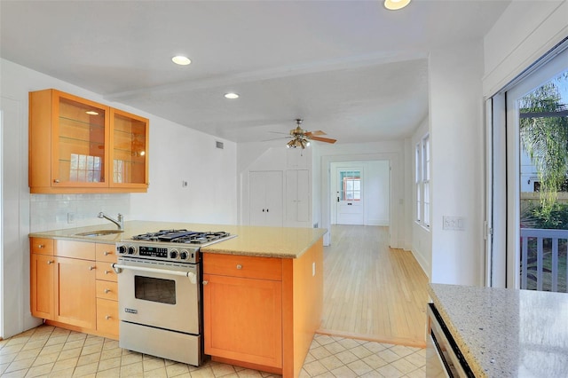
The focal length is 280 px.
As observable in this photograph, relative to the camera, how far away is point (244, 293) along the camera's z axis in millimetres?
1899

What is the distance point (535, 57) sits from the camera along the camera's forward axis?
1428 mm

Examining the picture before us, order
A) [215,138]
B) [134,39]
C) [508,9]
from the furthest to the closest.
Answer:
[215,138] → [134,39] → [508,9]

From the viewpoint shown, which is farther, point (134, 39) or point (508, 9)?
point (134, 39)

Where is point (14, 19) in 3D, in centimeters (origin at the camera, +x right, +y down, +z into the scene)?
(-173, -109, 178)

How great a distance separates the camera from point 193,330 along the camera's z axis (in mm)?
1995

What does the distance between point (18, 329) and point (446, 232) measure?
3708 mm

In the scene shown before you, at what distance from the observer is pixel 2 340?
235cm

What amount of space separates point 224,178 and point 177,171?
155 centimetres

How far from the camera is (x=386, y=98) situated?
321cm

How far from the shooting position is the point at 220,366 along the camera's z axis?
80.8 inches

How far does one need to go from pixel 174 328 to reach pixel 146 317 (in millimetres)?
253

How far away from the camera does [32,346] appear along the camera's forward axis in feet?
7.47

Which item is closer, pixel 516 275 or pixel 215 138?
pixel 516 275

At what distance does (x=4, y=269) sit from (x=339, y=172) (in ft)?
30.6

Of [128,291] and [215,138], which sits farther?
[215,138]

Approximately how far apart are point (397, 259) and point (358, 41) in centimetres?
415

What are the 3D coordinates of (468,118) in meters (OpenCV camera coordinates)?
(1.36, -0.52, 2.05)

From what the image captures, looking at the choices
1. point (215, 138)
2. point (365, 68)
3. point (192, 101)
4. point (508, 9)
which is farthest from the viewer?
point (215, 138)

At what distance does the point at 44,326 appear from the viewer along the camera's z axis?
260cm

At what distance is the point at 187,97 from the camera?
312 centimetres

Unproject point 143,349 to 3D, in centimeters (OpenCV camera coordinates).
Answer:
(-108, 123, 213)

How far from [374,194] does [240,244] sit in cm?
869
